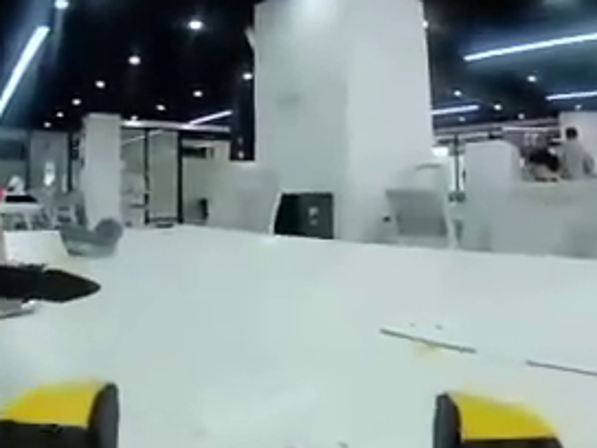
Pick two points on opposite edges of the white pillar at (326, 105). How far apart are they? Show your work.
Physical span ≈ 140.4 cm
Edge pixels: (255, 105), (429, 105)
Span in pixels = 429 − 255 = 174 px
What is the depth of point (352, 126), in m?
3.070
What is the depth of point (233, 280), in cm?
72.4
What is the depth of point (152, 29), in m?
4.186
